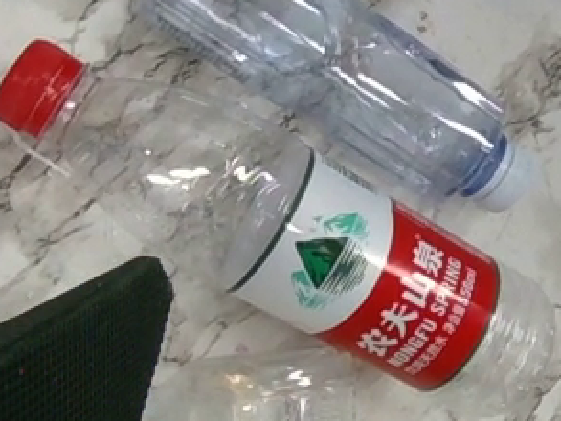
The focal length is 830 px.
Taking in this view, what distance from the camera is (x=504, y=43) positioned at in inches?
16.55

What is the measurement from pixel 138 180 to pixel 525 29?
0.22 metres

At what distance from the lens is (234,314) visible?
13.70 inches

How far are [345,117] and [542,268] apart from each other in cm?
13.0

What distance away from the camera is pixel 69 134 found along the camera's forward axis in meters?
0.34

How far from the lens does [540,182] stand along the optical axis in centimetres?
41.3

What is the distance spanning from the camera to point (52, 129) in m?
0.34

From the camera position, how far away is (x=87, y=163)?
0.34 meters

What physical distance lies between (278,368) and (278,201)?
0.06 meters

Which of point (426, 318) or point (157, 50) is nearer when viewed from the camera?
point (426, 318)

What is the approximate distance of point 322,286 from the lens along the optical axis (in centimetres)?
30.1

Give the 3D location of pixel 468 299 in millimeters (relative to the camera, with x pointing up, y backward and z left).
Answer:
(-34, -312, -72)

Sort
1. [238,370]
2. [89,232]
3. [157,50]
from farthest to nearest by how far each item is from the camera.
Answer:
[157,50]
[89,232]
[238,370]

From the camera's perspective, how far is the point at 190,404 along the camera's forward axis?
29.8 centimetres

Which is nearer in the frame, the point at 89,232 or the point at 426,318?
the point at 426,318

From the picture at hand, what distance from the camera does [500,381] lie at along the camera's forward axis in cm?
32.6

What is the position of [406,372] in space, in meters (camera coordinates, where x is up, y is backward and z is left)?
(-0.063, -0.322, -0.050)

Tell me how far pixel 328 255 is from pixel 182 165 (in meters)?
0.08

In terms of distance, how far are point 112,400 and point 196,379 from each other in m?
0.18

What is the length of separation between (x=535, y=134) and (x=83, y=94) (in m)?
0.22

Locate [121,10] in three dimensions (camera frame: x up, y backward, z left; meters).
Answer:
(0.082, -0.354, 0.063)

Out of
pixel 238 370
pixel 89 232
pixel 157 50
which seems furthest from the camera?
pixel 157 50
